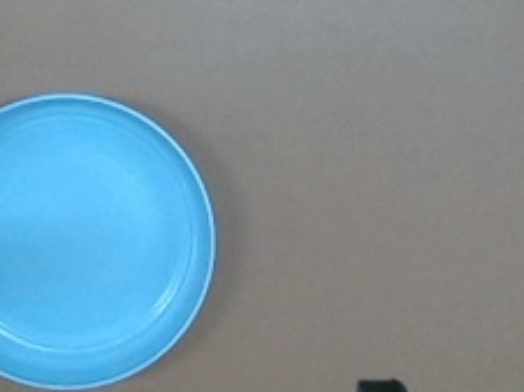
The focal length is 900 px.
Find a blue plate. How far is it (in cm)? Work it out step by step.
Location: (63, 216)
Edges: (66, 96), (66, 388)
Span in pixels = 388 - 96 = 292 px
Physical span ≈ 19.6 cm
Depth = focal length × physical span / span in pixels = 900 × 19.6 / 292 = 60.4 cm
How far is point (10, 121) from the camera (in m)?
0.598
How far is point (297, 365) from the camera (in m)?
0.619
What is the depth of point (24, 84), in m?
0.611
